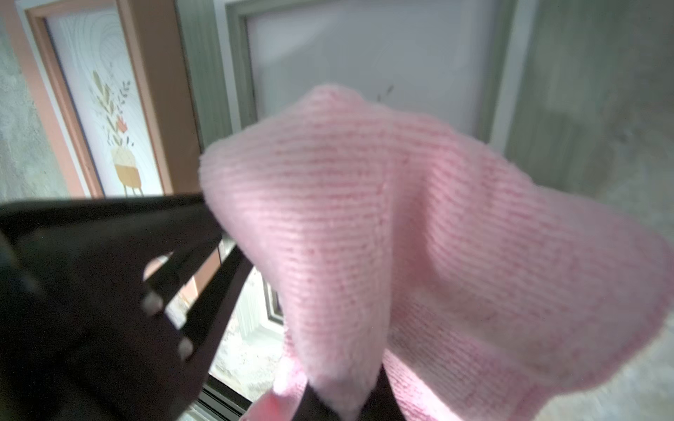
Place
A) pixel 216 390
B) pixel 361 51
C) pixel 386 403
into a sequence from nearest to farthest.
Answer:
pixel 386 403 → pixel 361 51 → pixel 216 390

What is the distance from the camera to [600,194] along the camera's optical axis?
2.98 inches

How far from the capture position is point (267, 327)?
17.4 centimetres

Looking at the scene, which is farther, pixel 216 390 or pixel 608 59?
pixel 216 390

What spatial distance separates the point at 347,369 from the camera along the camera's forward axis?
0.064 m

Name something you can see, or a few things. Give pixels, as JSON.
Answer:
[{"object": "limp cloth", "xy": [401, 237]}]

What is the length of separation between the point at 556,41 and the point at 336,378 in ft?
0.346

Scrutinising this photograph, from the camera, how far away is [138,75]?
0.404 ft

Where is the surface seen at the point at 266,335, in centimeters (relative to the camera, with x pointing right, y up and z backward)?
(-5.5, -8.9, -17.8)

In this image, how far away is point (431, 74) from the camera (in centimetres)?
8.1

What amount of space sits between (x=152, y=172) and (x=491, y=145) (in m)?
0.187

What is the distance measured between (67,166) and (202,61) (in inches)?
6.38

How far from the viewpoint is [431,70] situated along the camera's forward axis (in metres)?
0.081

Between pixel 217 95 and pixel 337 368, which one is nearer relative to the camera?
pixel 337 368

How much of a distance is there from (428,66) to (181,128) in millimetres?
131

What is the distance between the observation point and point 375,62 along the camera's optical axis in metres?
0.087

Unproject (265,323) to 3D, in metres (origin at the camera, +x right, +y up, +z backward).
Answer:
(-0.054, -0.079, -0.173)

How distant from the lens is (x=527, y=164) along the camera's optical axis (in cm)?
7.9
